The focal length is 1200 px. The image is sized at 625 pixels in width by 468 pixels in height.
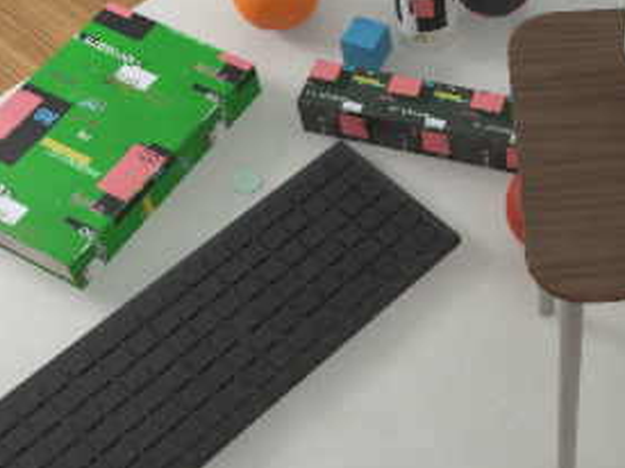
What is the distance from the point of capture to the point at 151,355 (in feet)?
2.765

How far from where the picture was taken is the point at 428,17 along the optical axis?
0.945 metres

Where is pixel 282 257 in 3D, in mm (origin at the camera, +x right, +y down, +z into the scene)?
(-20, 16, 870)

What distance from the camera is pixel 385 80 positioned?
0.921m

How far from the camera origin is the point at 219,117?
949 millimetres

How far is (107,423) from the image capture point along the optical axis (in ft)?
2.689

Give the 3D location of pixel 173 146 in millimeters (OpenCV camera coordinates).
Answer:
(-101, -65, 922)

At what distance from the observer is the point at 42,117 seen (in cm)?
95.7

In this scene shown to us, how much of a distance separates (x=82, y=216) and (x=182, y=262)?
3.07 inches

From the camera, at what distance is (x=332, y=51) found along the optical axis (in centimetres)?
99.8

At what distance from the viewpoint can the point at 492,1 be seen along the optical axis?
38.20 inches

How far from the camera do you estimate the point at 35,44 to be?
77.25 inches

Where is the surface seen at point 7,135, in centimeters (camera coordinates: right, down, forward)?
(-22.3, -7.5, 95.2)
